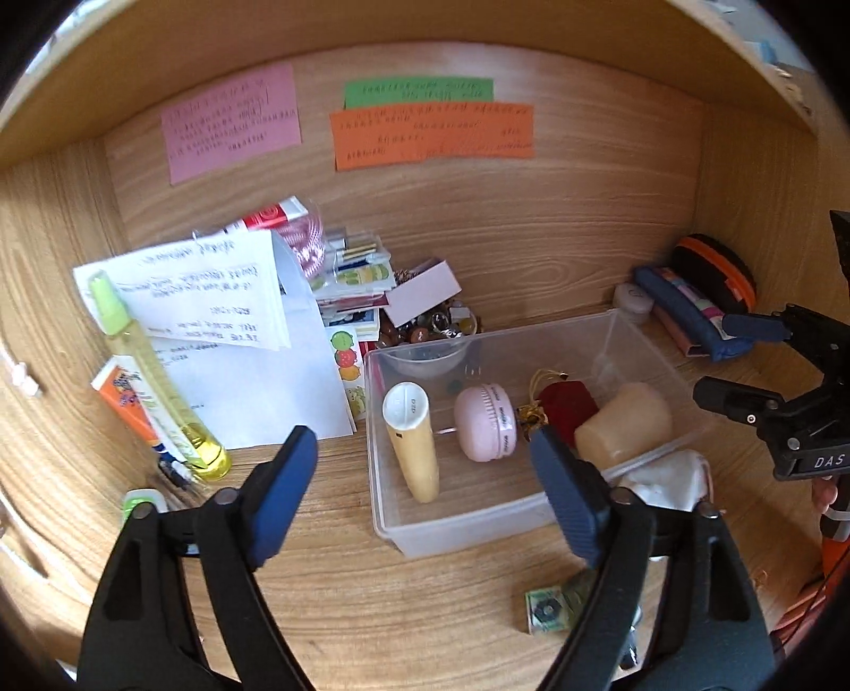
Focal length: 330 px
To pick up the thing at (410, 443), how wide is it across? ~2.6 centimetres
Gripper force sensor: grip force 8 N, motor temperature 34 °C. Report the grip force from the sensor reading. 8 N
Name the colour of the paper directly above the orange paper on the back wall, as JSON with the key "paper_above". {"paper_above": "green"}
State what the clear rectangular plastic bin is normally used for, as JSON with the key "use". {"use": "storing and organising small items"}
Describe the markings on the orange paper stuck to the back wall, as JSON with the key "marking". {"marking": "lines of dark handwriting"}
